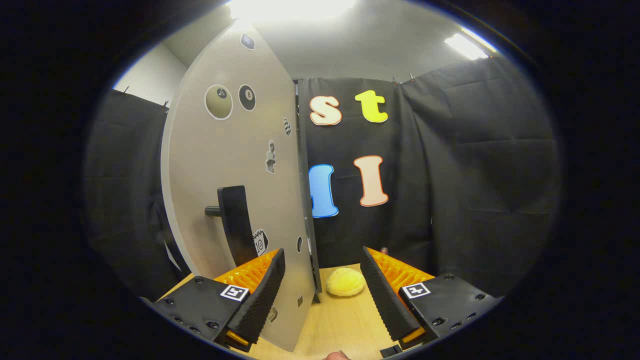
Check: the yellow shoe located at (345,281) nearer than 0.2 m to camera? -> No.
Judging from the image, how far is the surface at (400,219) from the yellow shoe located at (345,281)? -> 0.514 m.
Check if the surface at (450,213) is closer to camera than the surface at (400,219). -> Yes.
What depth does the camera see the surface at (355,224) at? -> 0.894 m.
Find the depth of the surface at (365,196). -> 0.886 m.
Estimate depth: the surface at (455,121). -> 0.594 m.
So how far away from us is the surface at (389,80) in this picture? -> 0.876 m.
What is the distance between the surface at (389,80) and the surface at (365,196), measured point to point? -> 0.969 m.
